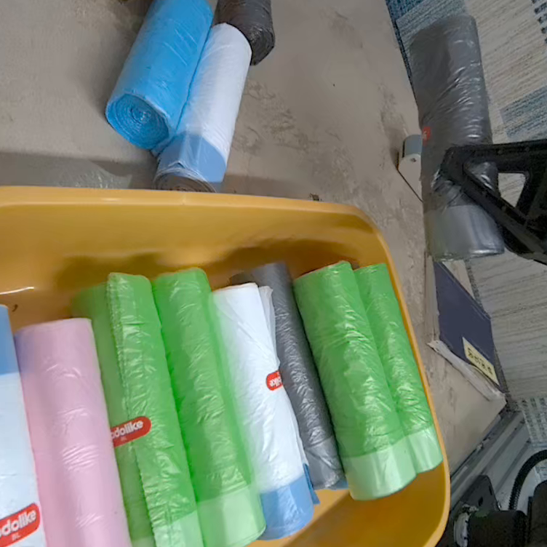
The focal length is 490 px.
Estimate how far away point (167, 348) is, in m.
0.275
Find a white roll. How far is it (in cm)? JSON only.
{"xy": [193, 156], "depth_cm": 31.9}
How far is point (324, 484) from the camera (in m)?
0.324
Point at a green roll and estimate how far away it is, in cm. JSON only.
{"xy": [213, 432], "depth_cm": 27.2}
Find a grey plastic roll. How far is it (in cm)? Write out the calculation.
Position in the image: (446, 46)
Edge pixels: (424, 141), (491, 132)
Apparent size = sqrt((491 - 424)**2 + (141 - 132)**2) = 68 px
Actual size ~ 4.4 cm
Distance = focal length * actual size / apparent size = 490 * 4.4 / 68 = 31.7 cm
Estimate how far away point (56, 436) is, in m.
0.217
